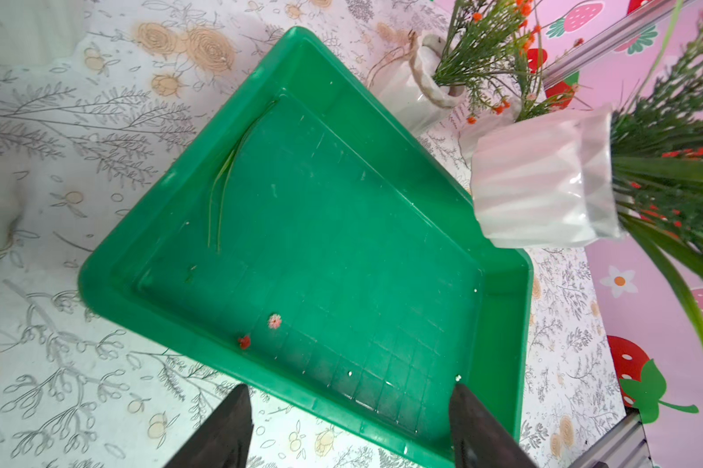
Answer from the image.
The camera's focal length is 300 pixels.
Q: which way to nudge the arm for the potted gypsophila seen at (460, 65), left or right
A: Right, as far as I can tell.
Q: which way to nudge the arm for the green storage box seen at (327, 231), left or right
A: Left, as far as I can tell.
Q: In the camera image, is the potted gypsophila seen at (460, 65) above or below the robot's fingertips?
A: The potted gypsophila seen at (460, 65) appears above the robot's fingertips in the camera image.
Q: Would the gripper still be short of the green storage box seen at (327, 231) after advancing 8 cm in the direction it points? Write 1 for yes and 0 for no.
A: 1
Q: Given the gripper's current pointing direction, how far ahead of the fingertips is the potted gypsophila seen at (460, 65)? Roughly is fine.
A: Around 11 in to go.
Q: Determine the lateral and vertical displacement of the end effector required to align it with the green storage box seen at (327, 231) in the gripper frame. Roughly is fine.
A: Go 1 in left and 2 in down.
